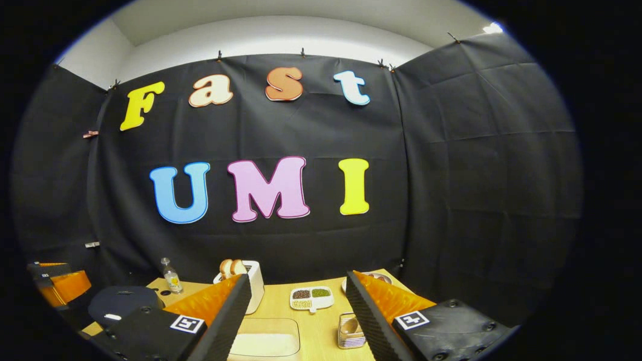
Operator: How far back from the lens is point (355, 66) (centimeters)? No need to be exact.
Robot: ~108cm
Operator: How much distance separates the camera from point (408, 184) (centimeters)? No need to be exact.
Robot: ~111cm
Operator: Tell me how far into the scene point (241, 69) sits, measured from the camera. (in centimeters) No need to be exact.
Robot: ~85cm
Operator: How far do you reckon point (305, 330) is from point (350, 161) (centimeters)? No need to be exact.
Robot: ~86cm
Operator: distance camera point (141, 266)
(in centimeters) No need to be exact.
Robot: ~59cm
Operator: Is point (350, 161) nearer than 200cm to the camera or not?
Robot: Yes
